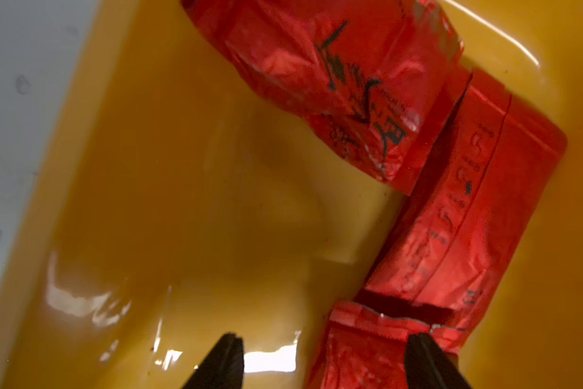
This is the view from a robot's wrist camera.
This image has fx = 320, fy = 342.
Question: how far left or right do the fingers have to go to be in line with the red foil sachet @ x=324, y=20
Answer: 0.1 centimetres left

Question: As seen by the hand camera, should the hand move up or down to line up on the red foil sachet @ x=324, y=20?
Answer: up

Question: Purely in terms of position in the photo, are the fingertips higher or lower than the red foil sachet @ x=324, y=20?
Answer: lower

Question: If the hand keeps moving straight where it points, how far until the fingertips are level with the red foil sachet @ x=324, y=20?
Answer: 2.5 centimetres

